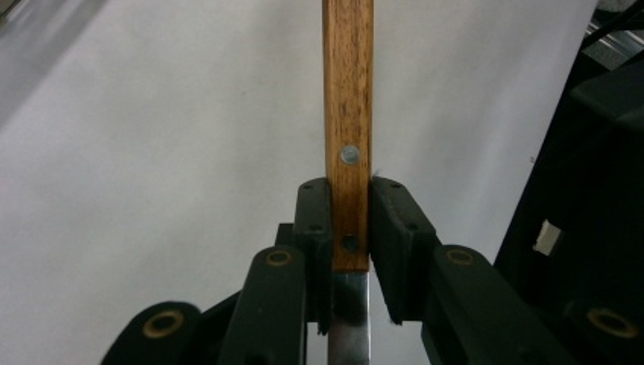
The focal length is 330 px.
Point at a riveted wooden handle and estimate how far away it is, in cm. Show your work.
Pixel: (354, 17)
Endpoints: (325, 135), (369, 135)
Apparent size = 369 - 325 = 44 px
True size: about 1.2 cm
Depth = focal length * true size / apparent size = 330 * 1.2 / 44 = 9.0 cm
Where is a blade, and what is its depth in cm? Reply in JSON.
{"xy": [350, 333], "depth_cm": 9.1}
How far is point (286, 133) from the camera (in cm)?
15.1
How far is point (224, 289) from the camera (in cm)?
13.7
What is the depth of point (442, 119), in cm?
16.7
